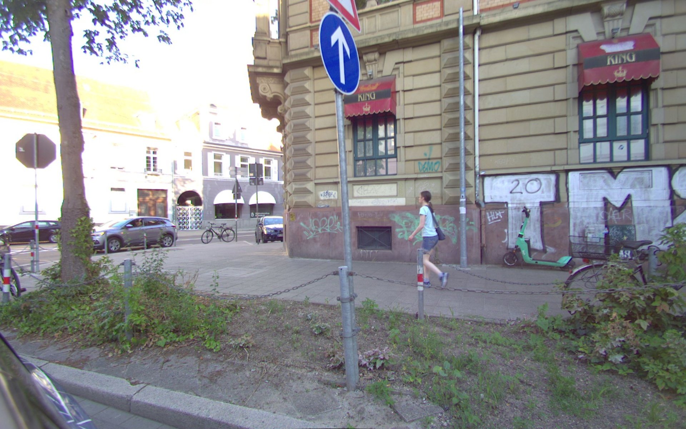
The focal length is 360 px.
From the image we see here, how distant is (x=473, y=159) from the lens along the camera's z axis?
25.2 feet

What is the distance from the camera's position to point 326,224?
29.4 ft

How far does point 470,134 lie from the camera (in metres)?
7.64

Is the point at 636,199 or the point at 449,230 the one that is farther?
the point at 636,199

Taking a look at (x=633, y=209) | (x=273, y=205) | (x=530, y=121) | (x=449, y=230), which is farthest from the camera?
(x=273, y=205)

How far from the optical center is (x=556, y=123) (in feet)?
23.4

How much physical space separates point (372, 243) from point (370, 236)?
0.19m

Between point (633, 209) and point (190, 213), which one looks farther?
point (190, 213)

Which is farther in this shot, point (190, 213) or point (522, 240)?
point (190, 213)

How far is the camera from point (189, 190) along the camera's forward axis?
111ft

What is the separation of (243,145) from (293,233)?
30697mm

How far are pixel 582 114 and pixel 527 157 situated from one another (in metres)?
1.24

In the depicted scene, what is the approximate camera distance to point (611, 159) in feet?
22.6

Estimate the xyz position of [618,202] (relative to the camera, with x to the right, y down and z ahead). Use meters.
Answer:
(5.27, -0.20, 6.70)

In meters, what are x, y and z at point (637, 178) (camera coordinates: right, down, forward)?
(5.60, -0.63, 6.65)

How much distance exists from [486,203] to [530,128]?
5.64ft

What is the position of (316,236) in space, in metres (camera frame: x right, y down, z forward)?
(-0.55, 0.57, 9.07)

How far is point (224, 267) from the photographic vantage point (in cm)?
846

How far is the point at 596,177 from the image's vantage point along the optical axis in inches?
271

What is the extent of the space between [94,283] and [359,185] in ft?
18.6

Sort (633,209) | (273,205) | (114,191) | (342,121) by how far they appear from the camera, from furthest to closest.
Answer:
(273,205) > (114,191) > (633,209) > (342,121)

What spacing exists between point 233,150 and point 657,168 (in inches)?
1370

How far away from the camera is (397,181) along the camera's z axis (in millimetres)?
8401
